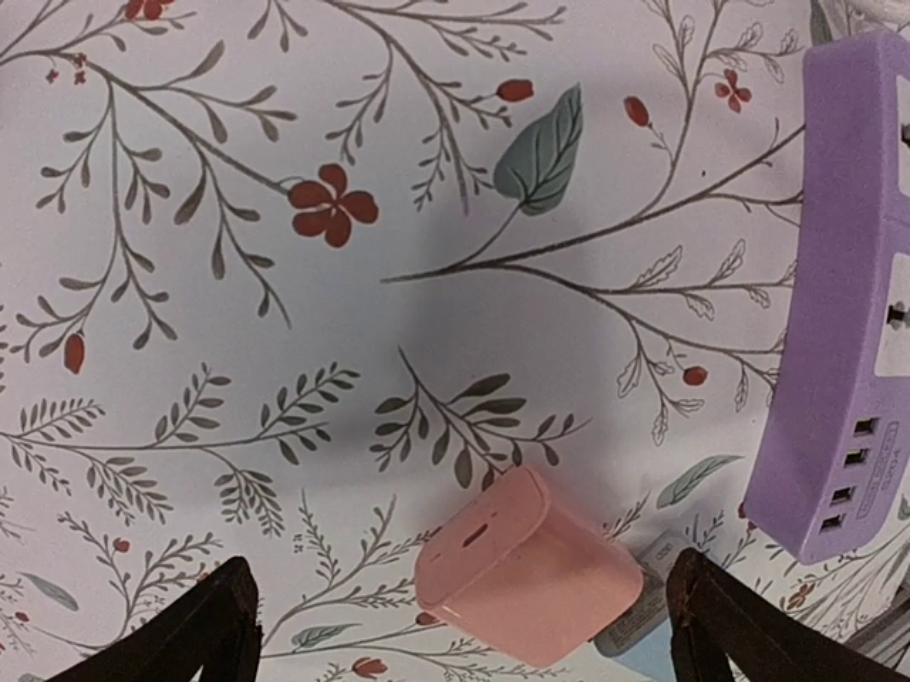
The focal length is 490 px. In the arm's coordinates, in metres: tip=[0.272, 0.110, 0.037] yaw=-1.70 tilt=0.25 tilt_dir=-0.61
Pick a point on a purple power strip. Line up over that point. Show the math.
Purple power strip: pixel (835, 448)
Spot straight below the gripper: (457, 560)
Gap right in the image ≈ 0.105 m
Gap up in the image ≈ 0.017 m
Image right, in the arm's axes = (cos(yaw), sin(yaw)) = (cos(-1.70), sin(-1.70)) = (-0.129, -0.992)
Image up, in the arm's axes = (-sin(yaw), cos(yaw)) = (0.992, -0.129)
Move = gap right × image right + gap up × image up = 0.105 × (-0.129, -0.992) + 0.017 × (0.992, -0.129) = (0.003, -0.106) m
Target = tip + move = (0.272, 0.110) + (0.003, -0.106) = (0.275, 0.004) m
Distance to move = √(0.003² + (-0.106)²) = 0.106 m
Lined up to begin with (within 0.02 m)? 0.106 ≥ 0.02, so no
